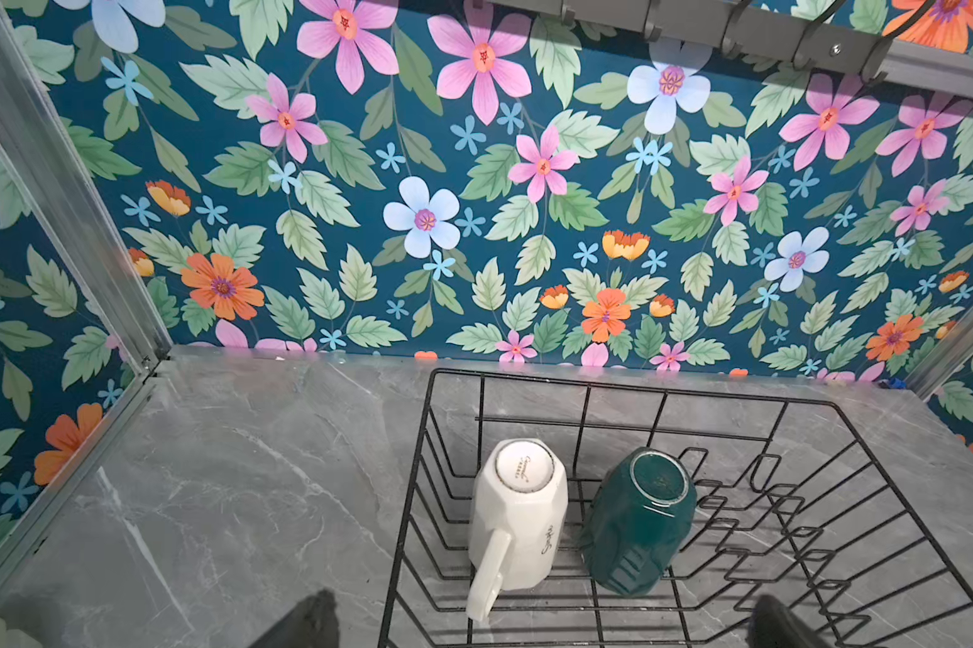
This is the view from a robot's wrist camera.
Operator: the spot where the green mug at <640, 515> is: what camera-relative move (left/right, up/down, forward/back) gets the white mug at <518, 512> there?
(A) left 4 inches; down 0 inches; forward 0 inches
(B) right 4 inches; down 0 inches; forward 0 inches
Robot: (B) right 4 inches; down 0 inches; forward 0 inches
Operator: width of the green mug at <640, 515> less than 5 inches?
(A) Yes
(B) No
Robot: (A) Yes
